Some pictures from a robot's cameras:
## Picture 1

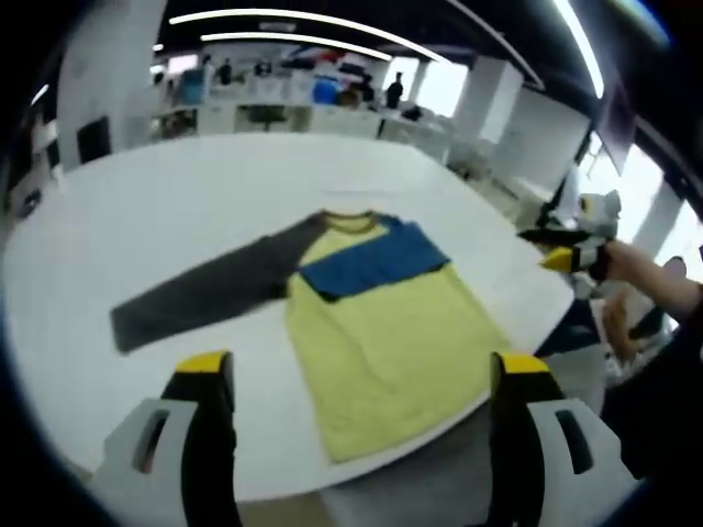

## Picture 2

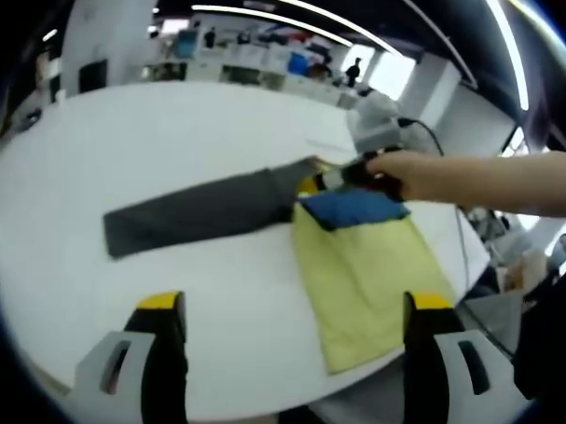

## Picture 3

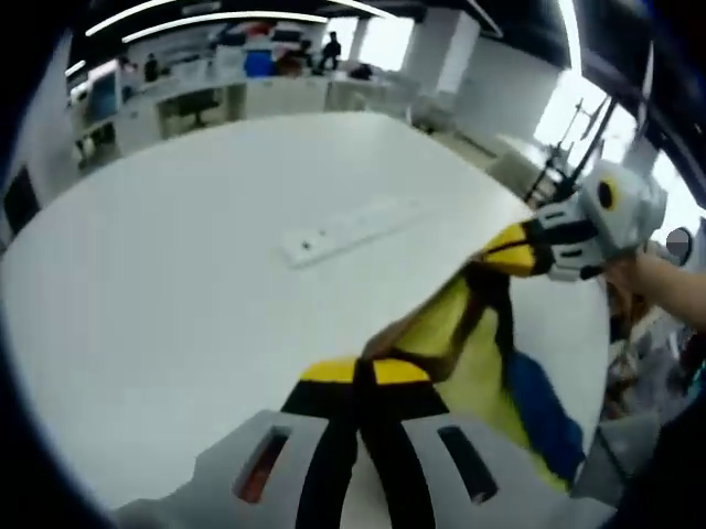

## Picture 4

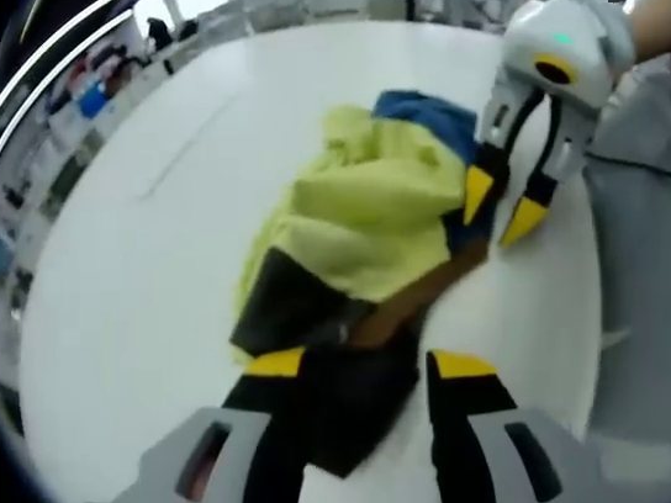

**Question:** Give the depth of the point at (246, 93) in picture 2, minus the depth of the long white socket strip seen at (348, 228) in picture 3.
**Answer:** 0.45 m

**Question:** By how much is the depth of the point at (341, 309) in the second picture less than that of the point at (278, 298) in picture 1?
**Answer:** 0.09 m

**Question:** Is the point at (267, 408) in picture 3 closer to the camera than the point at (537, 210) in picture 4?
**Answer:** no

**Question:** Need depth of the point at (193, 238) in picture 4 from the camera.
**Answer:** 0.26 m

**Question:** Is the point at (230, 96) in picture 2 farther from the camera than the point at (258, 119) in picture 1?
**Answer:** no

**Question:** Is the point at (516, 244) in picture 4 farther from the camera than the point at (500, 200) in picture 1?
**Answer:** no

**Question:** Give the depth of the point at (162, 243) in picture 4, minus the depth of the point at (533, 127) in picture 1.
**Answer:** -3.01 m

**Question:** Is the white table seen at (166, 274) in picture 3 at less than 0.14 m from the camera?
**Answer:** no

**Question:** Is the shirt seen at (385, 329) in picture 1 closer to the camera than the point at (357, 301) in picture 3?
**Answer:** no

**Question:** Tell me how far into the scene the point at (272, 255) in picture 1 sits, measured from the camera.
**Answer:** 0.38 m

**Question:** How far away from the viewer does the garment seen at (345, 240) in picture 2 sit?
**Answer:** 0.33 m

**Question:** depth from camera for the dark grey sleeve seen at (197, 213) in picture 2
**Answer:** 0.28 m

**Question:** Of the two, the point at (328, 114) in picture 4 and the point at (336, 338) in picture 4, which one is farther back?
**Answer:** the point at (328, 114) in picture 4

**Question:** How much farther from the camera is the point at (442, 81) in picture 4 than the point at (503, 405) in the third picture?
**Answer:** 0.13 m

